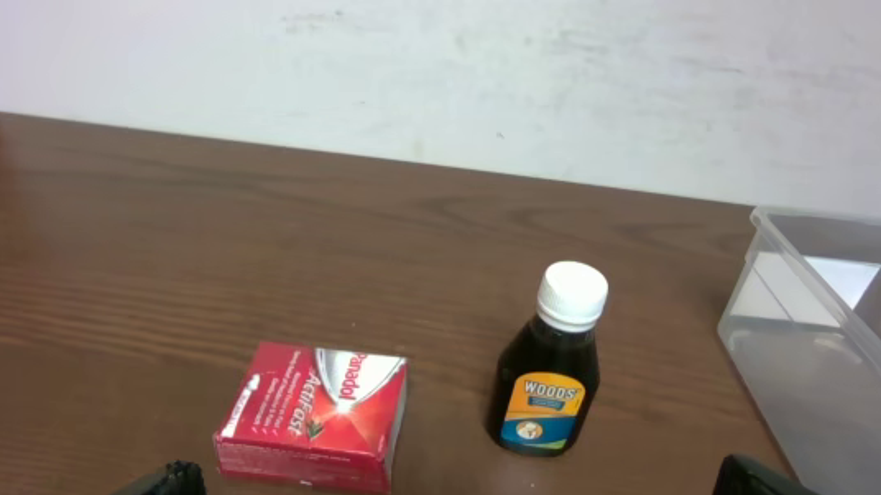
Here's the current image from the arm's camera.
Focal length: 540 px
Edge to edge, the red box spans 8 centimeters.
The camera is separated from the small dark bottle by 26 centimeters.
